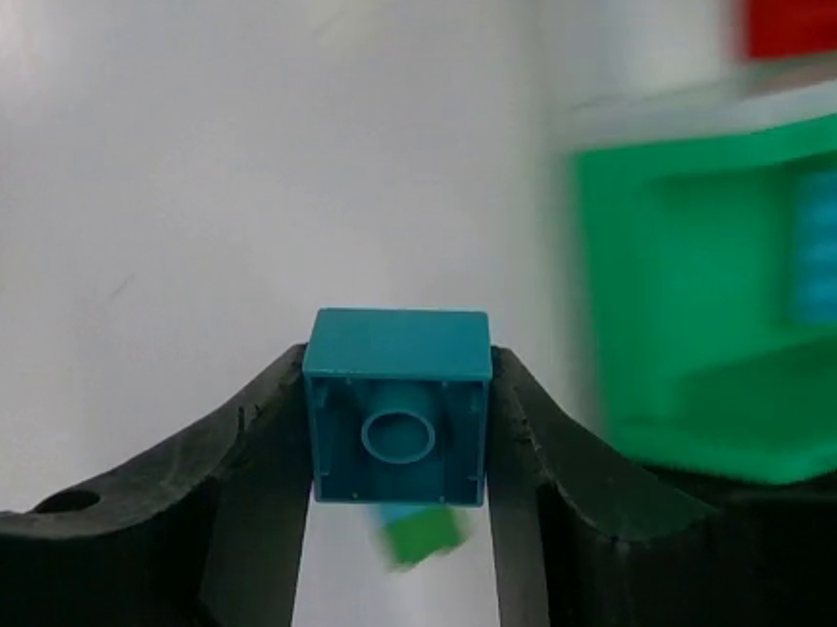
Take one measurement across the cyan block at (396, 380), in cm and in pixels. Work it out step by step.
Actual size ≈ 3.4 cm
Edges: (393, 503), (398, 311)
Size in the image = sqrt((398 - 393)^2 + (503 - 311)^2) = 192 px
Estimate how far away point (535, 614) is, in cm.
7.3
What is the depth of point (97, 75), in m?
0.257
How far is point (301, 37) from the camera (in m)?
0.269
